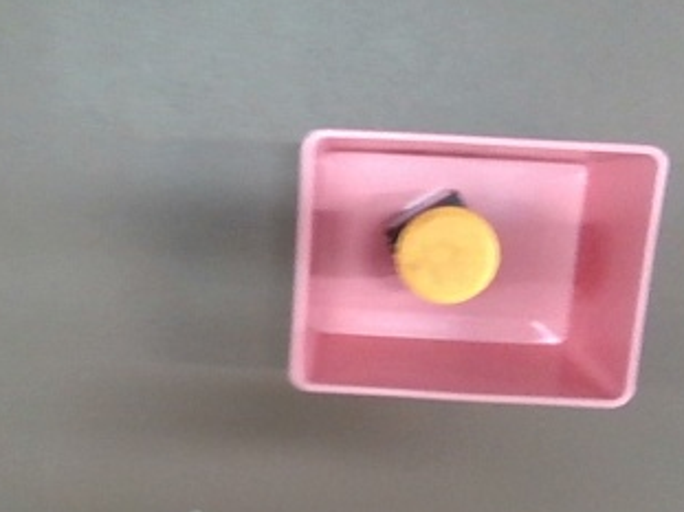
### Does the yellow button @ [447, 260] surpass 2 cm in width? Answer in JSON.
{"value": true}

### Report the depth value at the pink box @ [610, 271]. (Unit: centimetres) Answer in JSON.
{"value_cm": 38.0}

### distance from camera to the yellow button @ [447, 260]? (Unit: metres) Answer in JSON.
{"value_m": 0.339}

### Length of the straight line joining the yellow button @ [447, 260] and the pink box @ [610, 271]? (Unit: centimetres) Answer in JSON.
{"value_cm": 9.2}

